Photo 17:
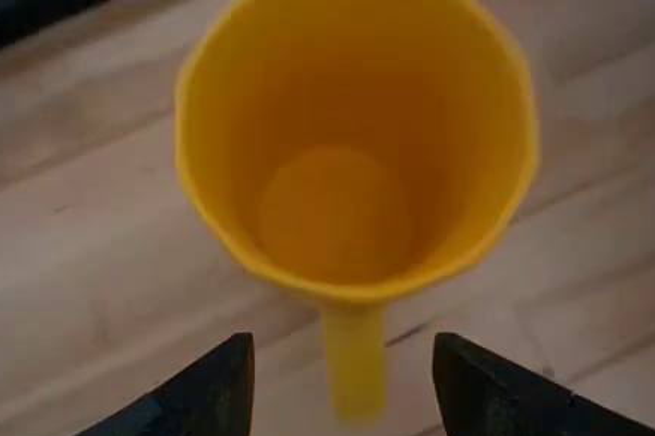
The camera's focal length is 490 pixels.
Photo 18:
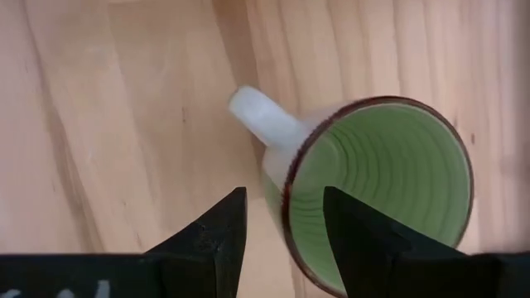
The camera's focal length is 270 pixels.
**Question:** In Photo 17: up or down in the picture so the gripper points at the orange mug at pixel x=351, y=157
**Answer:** Up

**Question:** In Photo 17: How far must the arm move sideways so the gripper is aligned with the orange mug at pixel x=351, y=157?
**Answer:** Right by 0.8 cm

